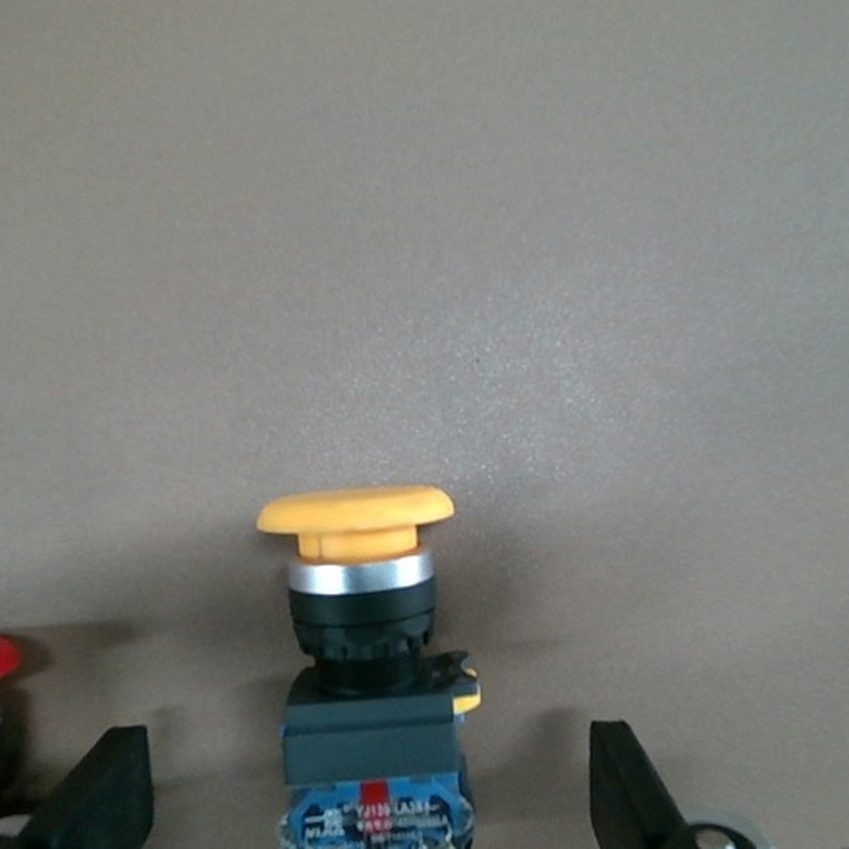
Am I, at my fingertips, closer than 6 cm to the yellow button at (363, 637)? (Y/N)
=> Y.
